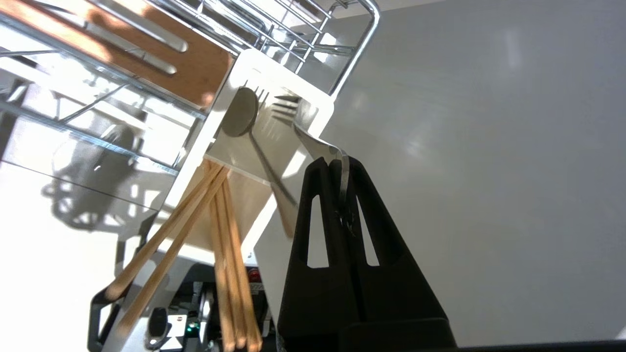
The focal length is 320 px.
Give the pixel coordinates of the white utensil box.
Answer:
(274, 122)

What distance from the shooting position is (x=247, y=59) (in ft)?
0.740

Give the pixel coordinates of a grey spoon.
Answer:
[242,115]

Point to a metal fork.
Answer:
[313,142]
